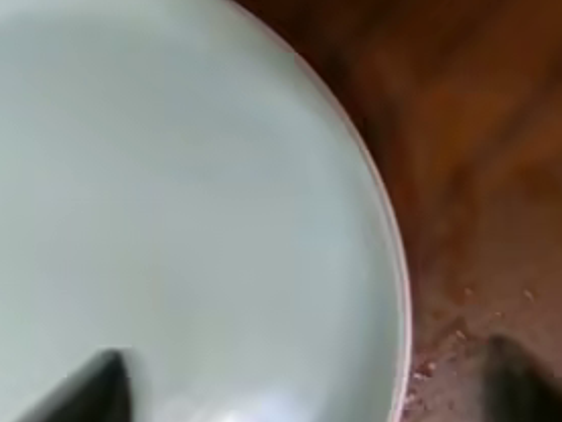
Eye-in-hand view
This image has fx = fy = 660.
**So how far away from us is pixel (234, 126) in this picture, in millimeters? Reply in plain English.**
From where the picture was taken, pixel (234, 126) is about 168 mm away.

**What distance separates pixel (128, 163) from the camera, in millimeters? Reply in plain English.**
The camera is separated from pixel (128, 163) by 177 mm.

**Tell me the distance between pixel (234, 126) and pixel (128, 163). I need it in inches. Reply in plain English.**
Measured point to point, pixel (234, 126) and pixel (128, 163) are 1.2 in apart.

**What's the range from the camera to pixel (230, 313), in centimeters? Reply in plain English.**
The camera sees pixel (230, 313) at a depth of 17.9 cm.

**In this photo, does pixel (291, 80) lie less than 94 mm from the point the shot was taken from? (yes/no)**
no

